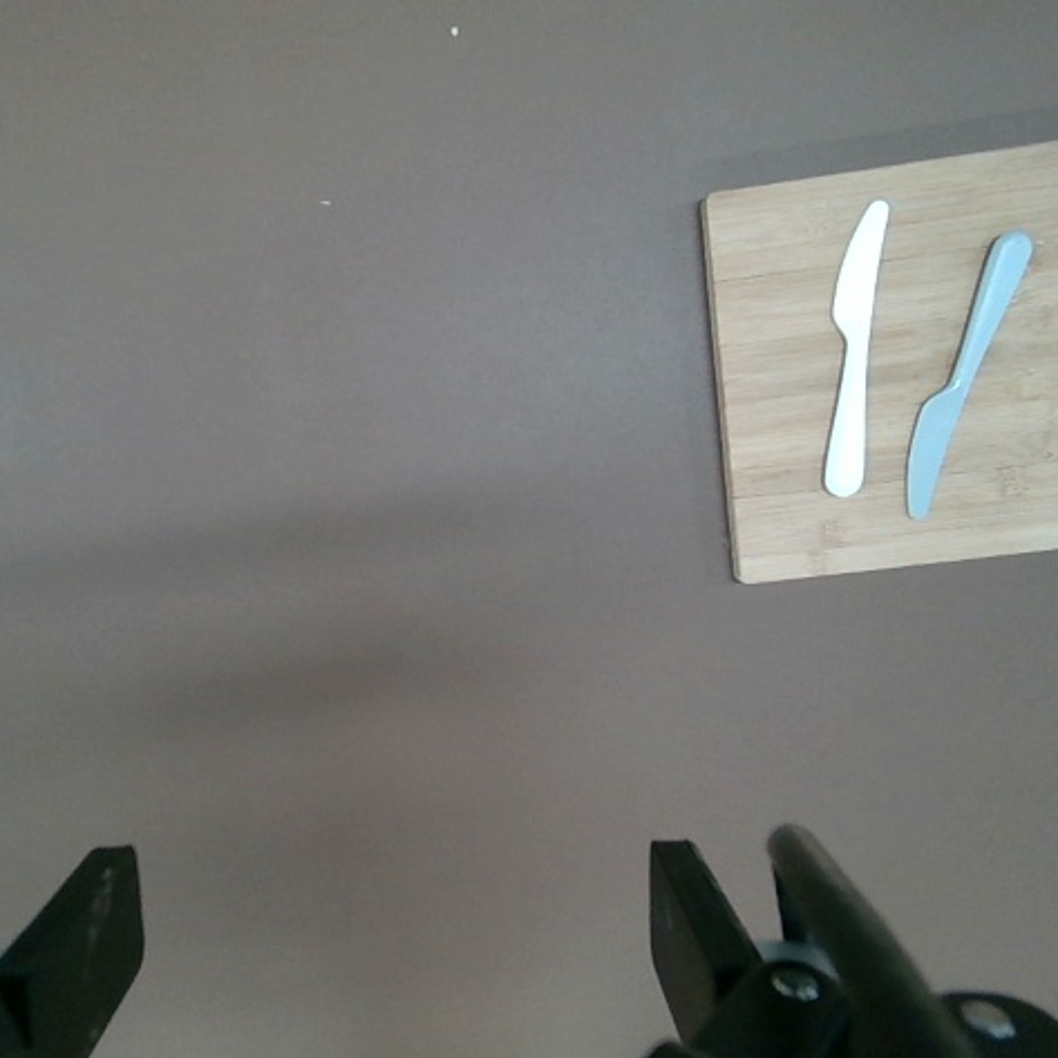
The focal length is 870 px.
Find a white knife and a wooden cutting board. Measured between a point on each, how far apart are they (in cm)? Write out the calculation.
White knife: pixel (855, 291), depth ≈ 51.1 cm
Wooden cutting board: pixel (1054, 464), depth ≈ 52.1 cm
Offset in the image plane ≈ 16.2 cm
Depth offset = 52.1 − 51.1 = 1.0 cm
Distance = √(offset in the image plane² + depth offset²) = √(16.2² + 1.0²) = 16.2 cm
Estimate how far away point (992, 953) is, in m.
0.581
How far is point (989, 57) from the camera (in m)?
0.503
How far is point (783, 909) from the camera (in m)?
0.142
